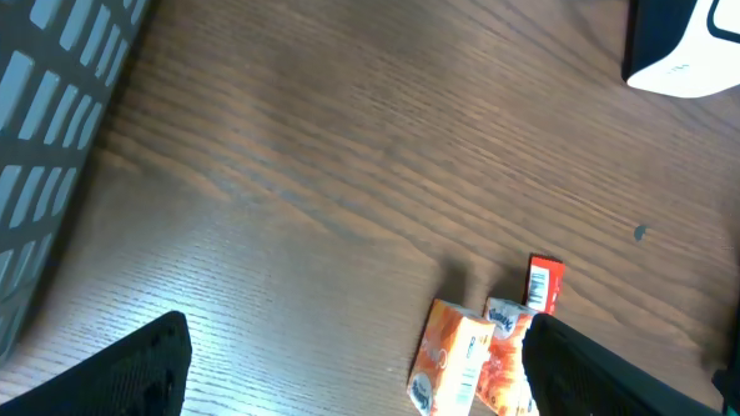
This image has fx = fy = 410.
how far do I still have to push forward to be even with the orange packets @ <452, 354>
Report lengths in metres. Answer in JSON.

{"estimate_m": 0.116}

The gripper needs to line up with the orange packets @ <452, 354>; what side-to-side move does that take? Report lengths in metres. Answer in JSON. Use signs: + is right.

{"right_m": 0.063}

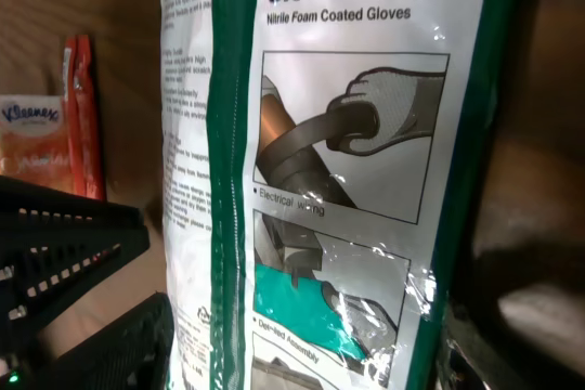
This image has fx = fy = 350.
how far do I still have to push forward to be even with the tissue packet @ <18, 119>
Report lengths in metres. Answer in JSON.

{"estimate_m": 0.144}

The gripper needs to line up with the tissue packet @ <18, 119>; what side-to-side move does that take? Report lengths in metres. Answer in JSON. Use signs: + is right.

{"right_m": -0.175}

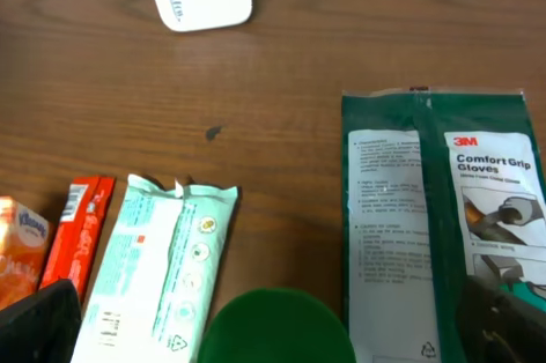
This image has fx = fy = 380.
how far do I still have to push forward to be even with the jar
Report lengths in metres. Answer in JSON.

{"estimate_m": 0.038}

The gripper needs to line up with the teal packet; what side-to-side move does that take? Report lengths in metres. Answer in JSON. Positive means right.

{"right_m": -0.067}

